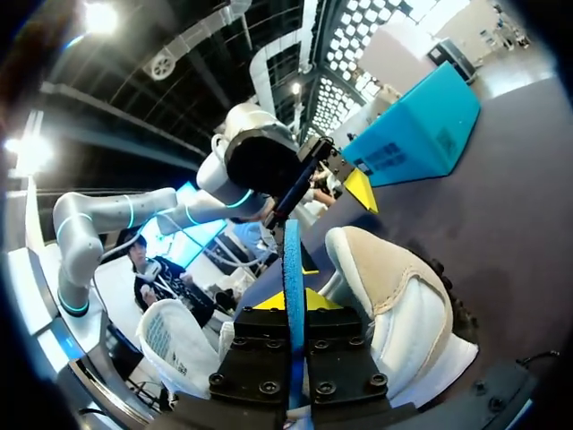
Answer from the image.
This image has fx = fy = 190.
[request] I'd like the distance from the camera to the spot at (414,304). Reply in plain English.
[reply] Looking through the camera, the spot at (414,304) is about 6.2 centimeters away.
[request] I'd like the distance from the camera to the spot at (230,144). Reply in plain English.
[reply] Looking through the camera, the spot at (230,144) is about 19.2 centimeters away.
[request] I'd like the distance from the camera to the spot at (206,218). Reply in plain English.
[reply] Looking through the camera, the spot at (206,218) is about 46.8 centimeters away.
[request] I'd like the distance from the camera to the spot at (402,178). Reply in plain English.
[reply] Looking through the camera, the spot at (402,178) is about 35.7 centimeters away.
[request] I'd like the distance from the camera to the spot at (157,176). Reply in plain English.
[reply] Looking through the camera, the spot at (157,176) is about 461.6 centimeters away.
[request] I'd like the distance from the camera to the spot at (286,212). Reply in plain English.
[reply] Looking through the camera, the spot at (286,212) is about 24.3 centimeters away.
